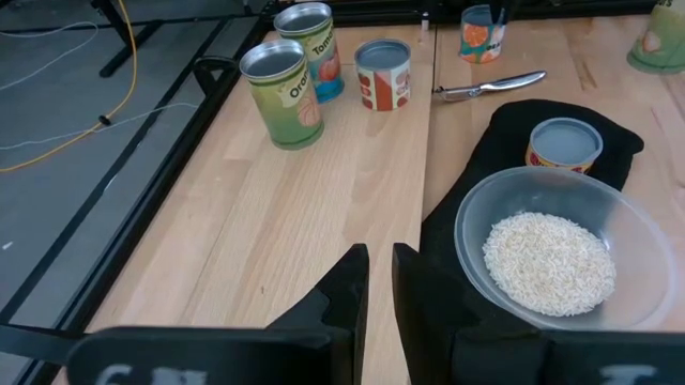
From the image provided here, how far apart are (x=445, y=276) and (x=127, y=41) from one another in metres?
3.639

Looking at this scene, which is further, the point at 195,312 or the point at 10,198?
the point at 10,198

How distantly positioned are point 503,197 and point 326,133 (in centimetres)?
20.9

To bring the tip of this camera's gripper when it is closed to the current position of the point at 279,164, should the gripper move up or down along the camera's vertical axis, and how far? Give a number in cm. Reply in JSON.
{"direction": "up", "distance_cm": 5.6}

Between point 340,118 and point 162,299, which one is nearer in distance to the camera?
point 162,299

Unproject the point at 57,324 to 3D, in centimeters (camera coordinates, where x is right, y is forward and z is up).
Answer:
(-29.3, 34.8, -13.1)

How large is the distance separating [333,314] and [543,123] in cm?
37.2

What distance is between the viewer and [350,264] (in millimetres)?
88

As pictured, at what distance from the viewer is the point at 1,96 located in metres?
2.661

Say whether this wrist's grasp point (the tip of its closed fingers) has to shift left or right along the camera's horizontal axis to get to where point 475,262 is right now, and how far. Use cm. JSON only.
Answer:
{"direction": "right", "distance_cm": 9.6}

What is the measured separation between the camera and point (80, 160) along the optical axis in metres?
2.018

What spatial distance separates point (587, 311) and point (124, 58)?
340.6 cm

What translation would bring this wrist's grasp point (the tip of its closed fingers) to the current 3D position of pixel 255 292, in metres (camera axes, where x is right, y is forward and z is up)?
(-0.090, 0.197, -0.066)

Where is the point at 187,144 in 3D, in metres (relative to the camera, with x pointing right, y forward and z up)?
(-0.228, 0.498, 0.074)

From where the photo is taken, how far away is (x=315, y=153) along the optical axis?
0.401 meters

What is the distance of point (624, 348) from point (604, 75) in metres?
0.578

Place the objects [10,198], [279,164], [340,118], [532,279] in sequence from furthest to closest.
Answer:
[10,198] > [340,118] > [279,164] > [532,279]

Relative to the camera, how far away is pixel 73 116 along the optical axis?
2.352 metres

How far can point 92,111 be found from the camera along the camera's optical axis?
2346 mm

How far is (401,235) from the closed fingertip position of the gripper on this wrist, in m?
0.213

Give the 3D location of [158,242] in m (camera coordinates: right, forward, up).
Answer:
(-0.223, 0.412, -0.055)

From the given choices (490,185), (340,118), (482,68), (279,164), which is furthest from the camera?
(482,68)

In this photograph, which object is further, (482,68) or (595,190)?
(482,68)

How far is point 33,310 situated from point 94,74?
2041mm

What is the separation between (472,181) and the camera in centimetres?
38.1

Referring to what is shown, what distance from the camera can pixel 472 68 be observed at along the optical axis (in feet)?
1.717

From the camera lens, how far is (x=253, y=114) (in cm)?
53.6
